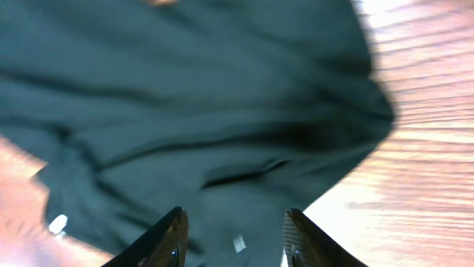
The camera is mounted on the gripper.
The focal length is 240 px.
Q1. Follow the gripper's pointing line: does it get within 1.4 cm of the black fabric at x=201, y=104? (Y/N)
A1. N

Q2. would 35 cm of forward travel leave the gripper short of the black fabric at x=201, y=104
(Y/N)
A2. N

